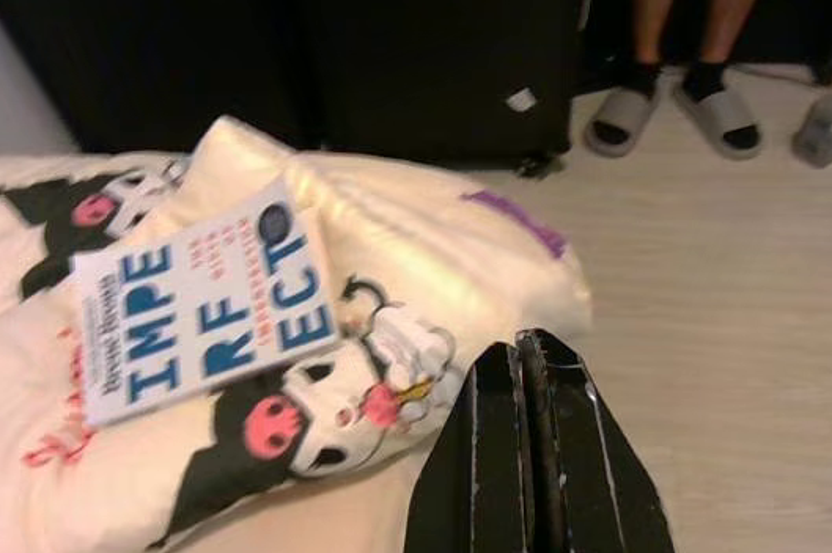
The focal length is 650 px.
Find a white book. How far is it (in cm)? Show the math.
Pixel: (195, 324)
Edge pixels: (80, 342), (316, 259)
Span in the image = √((316 − 80)² + (342 − 259)²) = 250 px
Actual span ≈ 18.5 cm
Depth = focal length × actual span / span in the image = 650 × 18.5 / 250 = 48.1 cm
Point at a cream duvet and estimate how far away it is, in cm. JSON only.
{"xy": [441, 247], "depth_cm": 49.8}
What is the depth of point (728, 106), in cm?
130.2
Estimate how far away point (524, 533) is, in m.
0.070
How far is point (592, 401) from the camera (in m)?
0.085
